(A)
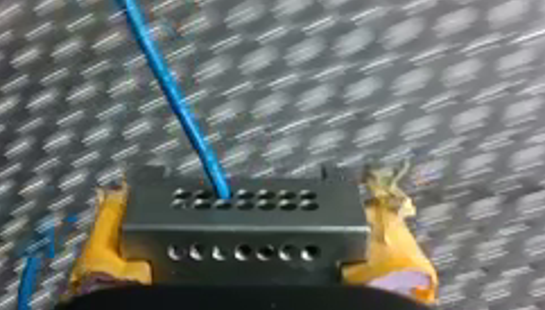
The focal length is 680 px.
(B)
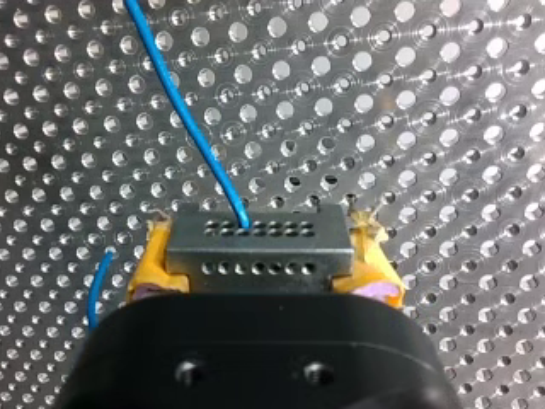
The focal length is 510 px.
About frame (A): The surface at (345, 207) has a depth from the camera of 0.13 m.
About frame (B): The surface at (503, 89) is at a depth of 0.26 m.
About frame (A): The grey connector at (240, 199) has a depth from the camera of 0.13 m.
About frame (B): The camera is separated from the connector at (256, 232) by 0.13 m.
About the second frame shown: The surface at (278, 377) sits 0.08 m from the camera.
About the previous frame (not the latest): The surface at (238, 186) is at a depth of 0.14 m.
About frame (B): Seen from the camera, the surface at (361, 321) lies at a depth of 0.09 m.
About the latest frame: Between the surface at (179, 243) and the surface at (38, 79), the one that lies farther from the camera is the surface at (38, 79).
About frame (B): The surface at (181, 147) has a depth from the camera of 0.30 m.
